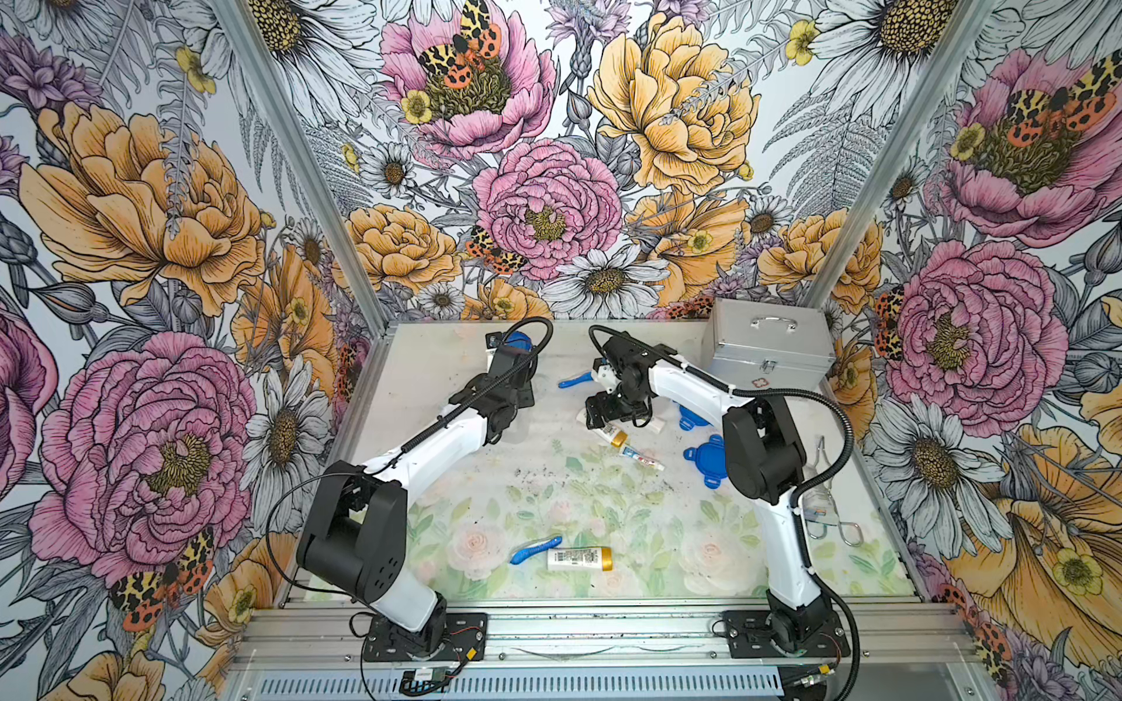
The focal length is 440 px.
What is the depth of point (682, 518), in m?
0.890
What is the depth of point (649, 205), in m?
1.013
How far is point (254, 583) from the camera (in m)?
0.780
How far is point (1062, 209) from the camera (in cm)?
61.0
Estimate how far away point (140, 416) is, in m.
0.578
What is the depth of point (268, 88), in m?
0.790
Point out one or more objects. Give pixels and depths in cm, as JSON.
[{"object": "aluminium front rail", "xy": [648, 656], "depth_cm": 74.6}]
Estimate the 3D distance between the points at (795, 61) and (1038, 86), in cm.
34.7
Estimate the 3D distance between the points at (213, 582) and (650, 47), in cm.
114.3
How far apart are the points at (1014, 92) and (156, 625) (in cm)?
145.8
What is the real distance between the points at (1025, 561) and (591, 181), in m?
0.988
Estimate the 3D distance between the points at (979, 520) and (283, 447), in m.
1.253
